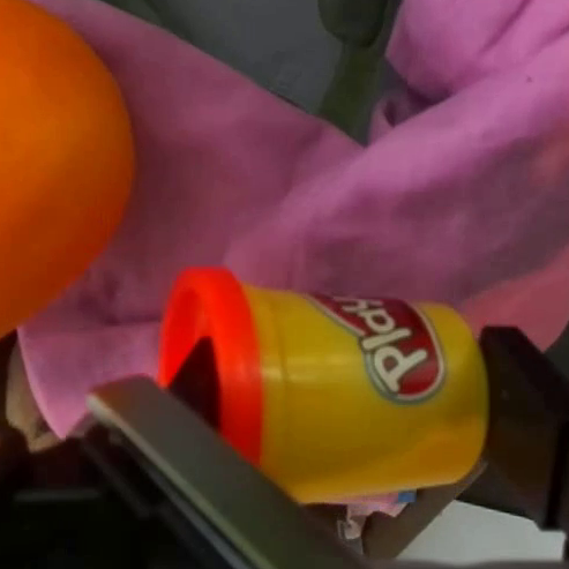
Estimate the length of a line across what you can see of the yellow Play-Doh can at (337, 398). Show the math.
Real size ≈ 6.0 cm
Edges: (160, 369), (488, 424)
Apparent size = √((488 − 160)² + (424 − 369)²) = 333 px
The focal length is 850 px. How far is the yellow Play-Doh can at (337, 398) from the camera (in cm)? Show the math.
Distance from the camera = focal length × real size ÷ apparent size = 850 × 6.0 ÷ 333 = 15.3 cm
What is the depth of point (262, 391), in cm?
13.6
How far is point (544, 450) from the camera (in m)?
0.131
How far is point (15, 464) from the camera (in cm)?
10.8
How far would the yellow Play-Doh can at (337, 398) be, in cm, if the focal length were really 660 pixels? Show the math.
Distance from the camera = focal length × real size ÷ apparent size = 660 × 6.0 ÷ 333 = 11.9 cm
